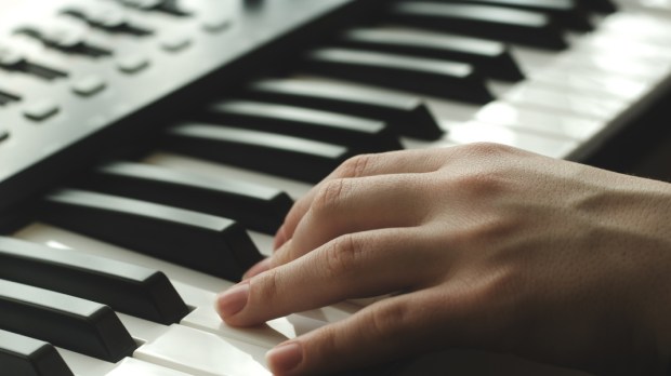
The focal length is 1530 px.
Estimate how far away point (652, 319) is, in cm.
47.1
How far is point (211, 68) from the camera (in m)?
0.610
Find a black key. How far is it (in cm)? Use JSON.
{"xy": [156, 230], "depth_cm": 52.3}
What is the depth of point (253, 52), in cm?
63.5
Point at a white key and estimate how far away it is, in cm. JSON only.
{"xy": [510, 138], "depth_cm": 59.1}
